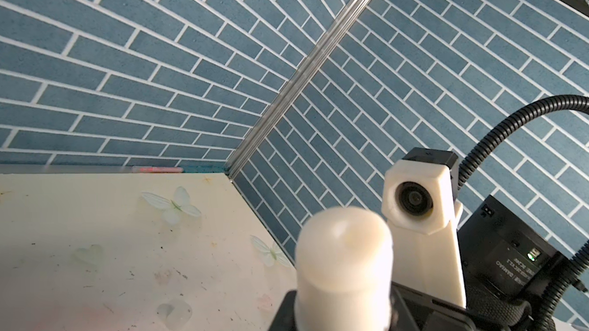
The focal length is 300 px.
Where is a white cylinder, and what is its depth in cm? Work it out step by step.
Position in the image: (343, 253)
Edge pixels: (297, 284), (390, 286)
Apparent span = sqrt((390 - 297)**2 + (286 - 284)**2) = 93 px
True span ~ 2.1 cm
Distance from the camera = focal length * true span / apparent span = 300 * 2.1 / 93 = 6.8 cm
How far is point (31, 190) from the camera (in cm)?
42.3
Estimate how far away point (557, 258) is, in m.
0.206
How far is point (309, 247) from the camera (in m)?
0.067
